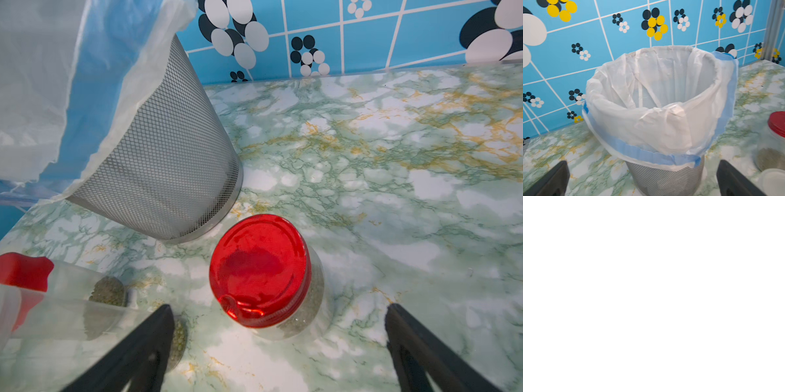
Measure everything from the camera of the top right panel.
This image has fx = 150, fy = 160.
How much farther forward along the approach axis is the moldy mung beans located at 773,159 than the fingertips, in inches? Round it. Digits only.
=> 6
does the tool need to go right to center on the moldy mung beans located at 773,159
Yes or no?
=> Yes
